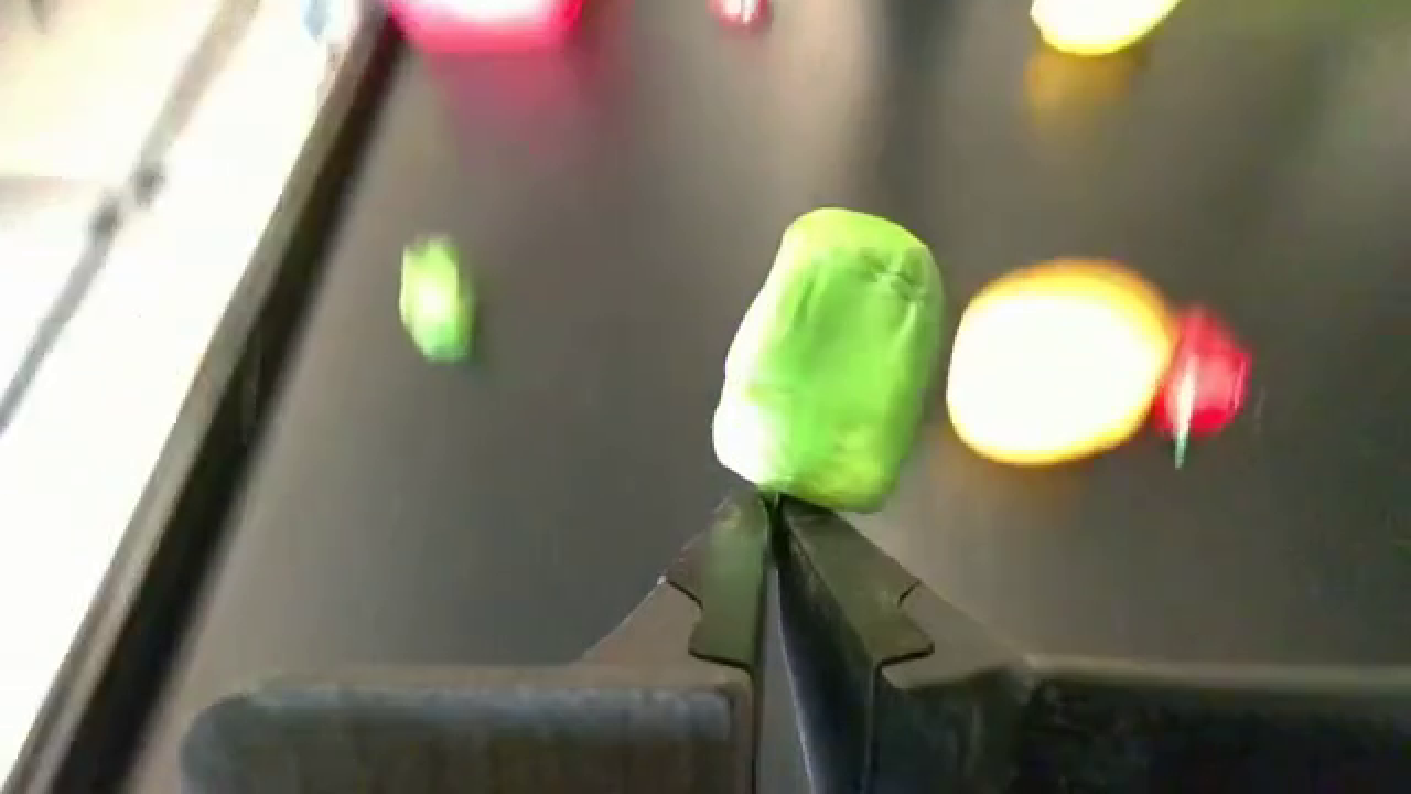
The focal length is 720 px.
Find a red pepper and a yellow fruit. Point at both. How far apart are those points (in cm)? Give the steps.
Red pepper: at (1207, 373), depth ~ 26.9 cm
Yellow fruit: at (1065, 338), depth ~ 24.5 cm
Gap across the image ~ 6.7 cm
Depth gap = 26.9 - 24.5 = 2.4 cm
Total distance = sqrt(gap across the image**2 + depth gap**2) = sqrt(6.7**2 + 2.4**2) = 7.1 cm
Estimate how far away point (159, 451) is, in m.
0.31
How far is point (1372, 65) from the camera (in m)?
0.36
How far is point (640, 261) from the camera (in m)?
0.35
